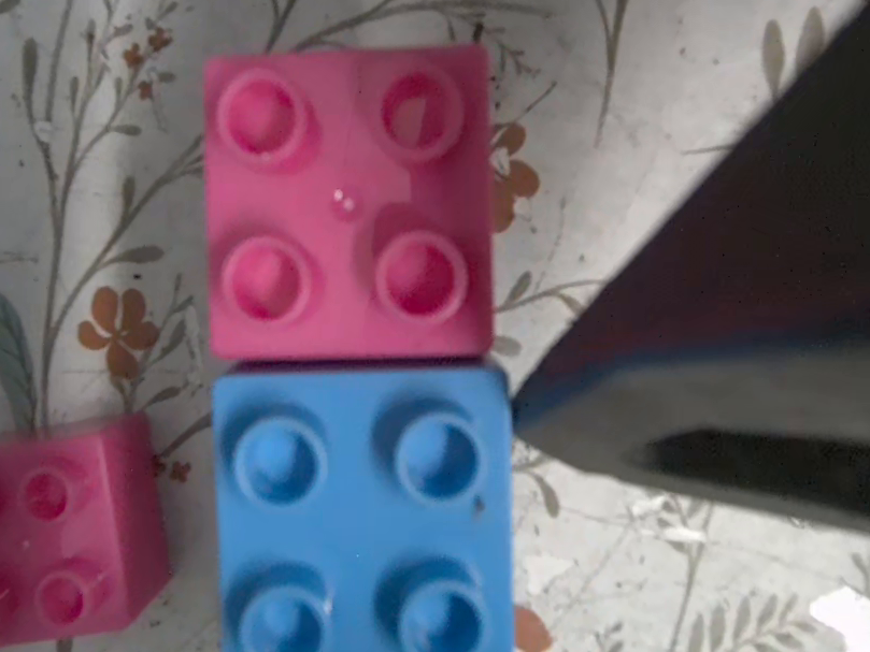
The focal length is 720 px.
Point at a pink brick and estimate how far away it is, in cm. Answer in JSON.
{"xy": [347, 141], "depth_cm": 7.8}
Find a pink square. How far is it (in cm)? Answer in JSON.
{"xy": [46, 525], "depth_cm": 11.7}
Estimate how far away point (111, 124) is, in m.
0.139
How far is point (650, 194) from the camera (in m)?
0.134
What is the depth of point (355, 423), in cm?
7.7
